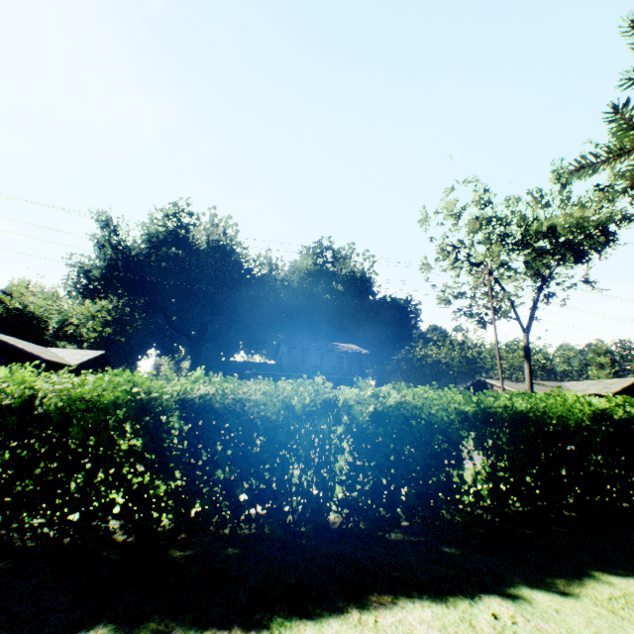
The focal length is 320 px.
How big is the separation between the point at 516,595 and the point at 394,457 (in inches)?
62.2

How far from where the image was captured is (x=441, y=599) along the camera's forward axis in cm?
263

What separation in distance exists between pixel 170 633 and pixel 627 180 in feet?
16.5

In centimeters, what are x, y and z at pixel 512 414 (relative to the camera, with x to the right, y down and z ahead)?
(272, 136, 441)

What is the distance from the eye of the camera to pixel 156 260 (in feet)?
157

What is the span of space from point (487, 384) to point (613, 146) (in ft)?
169

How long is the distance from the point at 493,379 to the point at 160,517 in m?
52.8

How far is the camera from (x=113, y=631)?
2.15 meters

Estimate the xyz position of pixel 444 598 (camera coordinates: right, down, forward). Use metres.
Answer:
(1.06, 2.35, 2.65)

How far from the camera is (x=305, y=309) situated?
64.3 meters

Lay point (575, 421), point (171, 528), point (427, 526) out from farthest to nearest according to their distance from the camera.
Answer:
point (575, 421)
point (427, 526)
point (171, 528)

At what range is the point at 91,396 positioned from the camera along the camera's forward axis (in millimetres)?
3348

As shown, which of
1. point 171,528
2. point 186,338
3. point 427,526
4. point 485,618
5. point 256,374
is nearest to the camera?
point 485,618

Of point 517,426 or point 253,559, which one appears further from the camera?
point 517,426

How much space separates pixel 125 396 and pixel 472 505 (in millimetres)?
4242

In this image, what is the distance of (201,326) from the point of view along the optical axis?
54000mm

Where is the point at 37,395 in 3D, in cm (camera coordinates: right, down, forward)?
(-292, 82, 330)

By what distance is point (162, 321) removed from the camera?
57.6 metres

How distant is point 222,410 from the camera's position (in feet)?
11.8

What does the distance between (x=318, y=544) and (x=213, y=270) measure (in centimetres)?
4982

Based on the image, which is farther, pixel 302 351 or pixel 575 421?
pixel 302 351

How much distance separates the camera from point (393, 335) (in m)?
63.8

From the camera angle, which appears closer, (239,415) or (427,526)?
(239,415)
